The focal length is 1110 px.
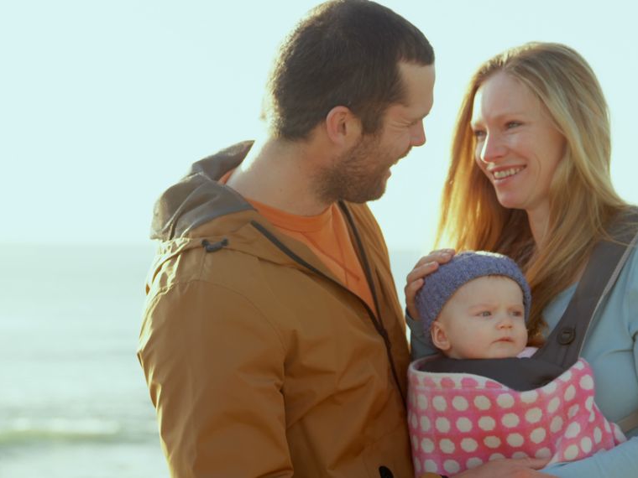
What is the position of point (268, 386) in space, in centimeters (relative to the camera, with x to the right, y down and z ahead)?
(-15, 44, 329)

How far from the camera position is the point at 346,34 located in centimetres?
366

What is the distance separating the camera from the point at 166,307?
10.8 feet

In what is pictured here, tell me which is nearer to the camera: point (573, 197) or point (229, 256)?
point (229, 256)

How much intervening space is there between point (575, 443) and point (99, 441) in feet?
39.4

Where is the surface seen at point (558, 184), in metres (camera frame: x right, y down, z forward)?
(0.88, -0.20, 4.05)

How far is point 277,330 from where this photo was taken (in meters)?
3.34

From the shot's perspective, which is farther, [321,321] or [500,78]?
[500,78]

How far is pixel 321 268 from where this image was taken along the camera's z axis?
3.54 m

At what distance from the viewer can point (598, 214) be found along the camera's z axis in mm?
3954

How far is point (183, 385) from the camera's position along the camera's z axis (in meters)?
3.22

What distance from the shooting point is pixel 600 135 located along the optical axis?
411 centimetres

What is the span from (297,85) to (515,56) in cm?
96

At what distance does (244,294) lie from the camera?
10.9ft

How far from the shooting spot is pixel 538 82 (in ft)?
13.3

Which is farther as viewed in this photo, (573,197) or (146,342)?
(573,197)

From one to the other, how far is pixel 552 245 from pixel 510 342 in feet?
1.52

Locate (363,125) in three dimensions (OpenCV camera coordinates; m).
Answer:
(0.15, -0.38, 3.72)

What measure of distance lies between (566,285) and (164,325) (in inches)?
57.4

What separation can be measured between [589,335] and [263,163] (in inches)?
49.0

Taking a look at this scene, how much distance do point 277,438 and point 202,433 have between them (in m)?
0.24
